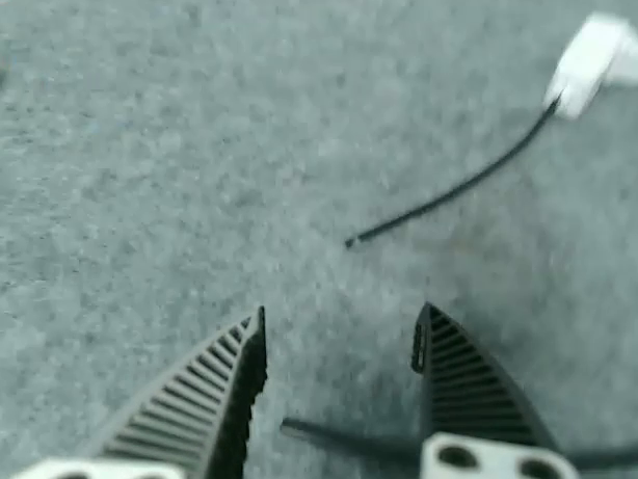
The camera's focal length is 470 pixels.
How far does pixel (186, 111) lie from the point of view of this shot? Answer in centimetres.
24.9 cm
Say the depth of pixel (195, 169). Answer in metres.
0.229 m
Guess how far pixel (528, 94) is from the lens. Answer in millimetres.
251 mm
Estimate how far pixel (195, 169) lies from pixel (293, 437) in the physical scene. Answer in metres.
0.132 m
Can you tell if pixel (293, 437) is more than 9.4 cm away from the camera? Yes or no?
yes
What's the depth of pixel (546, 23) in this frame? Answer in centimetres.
28.1 cm
